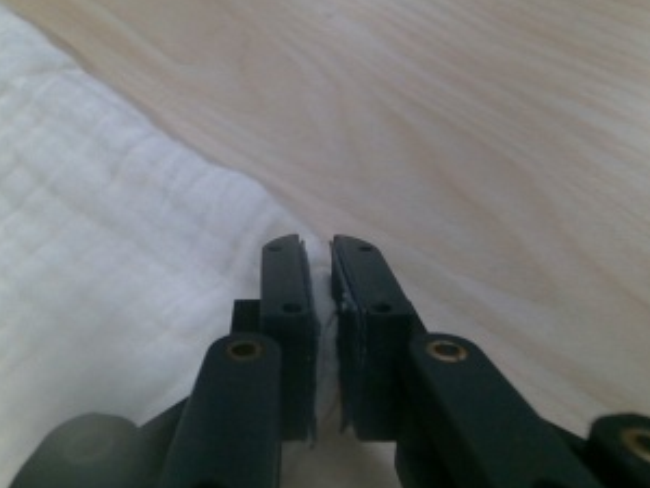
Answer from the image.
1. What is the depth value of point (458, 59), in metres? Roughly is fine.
0.15 metres.
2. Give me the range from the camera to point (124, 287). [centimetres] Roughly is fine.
Close to 10 centimetres.
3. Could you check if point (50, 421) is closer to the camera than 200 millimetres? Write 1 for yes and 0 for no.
1
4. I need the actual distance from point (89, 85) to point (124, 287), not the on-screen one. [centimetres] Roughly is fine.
Straight line: 8 centimetres.
